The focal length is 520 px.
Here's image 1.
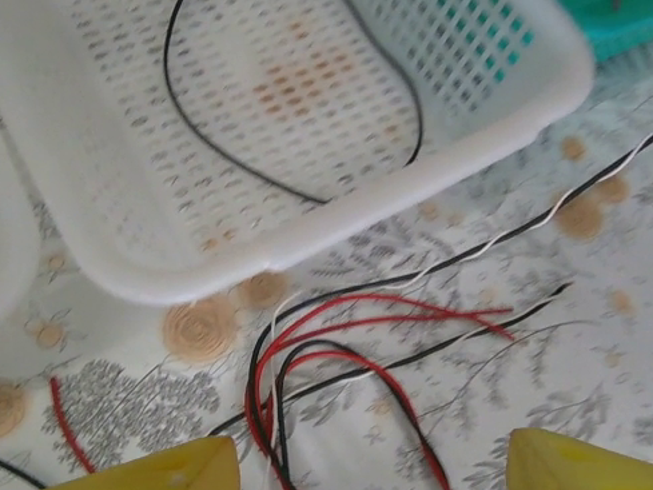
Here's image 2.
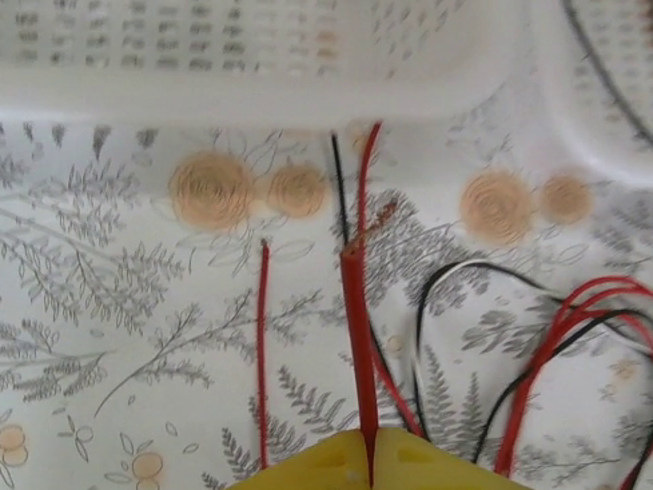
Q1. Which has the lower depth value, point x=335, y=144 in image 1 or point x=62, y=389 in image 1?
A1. point x=62, y=389 in image 1

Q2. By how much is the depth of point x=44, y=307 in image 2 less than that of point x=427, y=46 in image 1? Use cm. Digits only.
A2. 10.8

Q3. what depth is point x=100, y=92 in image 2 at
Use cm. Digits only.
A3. 15.4

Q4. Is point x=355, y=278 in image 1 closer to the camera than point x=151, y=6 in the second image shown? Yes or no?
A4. No

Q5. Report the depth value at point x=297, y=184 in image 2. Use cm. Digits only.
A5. 26.5

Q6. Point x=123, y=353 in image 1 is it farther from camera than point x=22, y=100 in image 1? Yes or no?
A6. Yes

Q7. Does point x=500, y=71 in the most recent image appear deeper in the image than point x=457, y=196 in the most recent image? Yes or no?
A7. No

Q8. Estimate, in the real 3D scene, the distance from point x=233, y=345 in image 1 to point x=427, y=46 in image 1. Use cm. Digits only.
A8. 23.1

